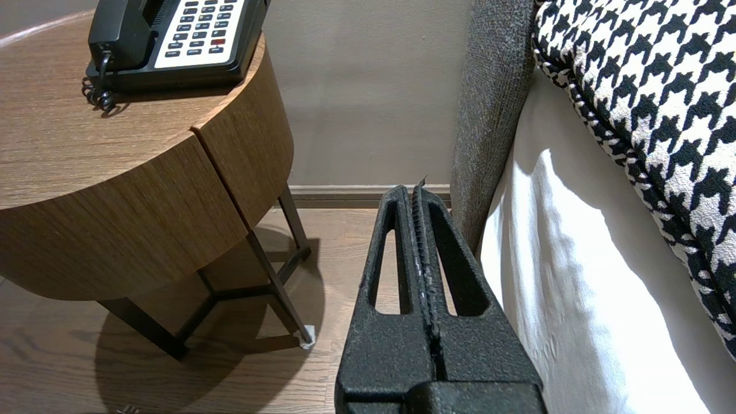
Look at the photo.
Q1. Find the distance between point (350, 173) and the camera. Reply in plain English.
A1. 95.4 centimetres or so.

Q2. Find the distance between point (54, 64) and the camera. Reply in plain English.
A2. 42.8 centimetres or so.

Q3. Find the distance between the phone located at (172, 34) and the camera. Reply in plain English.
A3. 37.6 centimetres or so.

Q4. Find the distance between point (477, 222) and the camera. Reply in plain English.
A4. 55.1 centimetres or so.

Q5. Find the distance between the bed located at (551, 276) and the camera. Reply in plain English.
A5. 32.6 centimetres or so.

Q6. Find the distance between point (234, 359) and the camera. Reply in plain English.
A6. 77.6 centimetres or so.

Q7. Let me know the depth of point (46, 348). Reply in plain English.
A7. Depth: 82.5 centimetres.

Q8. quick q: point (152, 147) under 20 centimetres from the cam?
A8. no

